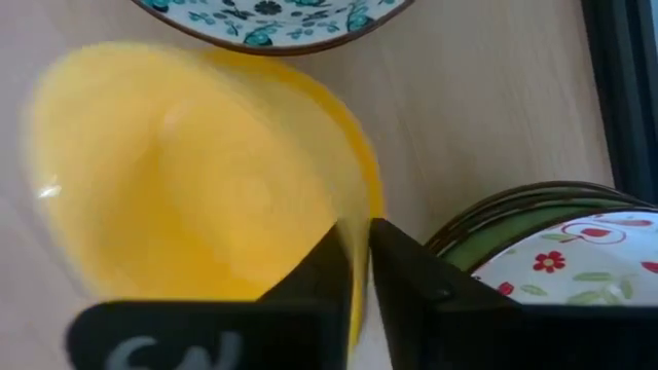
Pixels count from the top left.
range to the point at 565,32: 0.184 meters
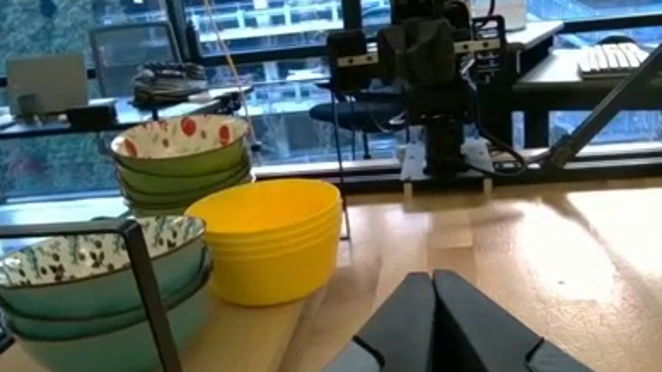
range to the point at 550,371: 0.063 meters
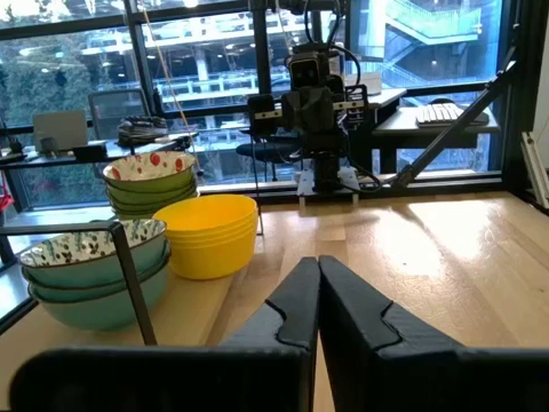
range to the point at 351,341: 0.069 meters
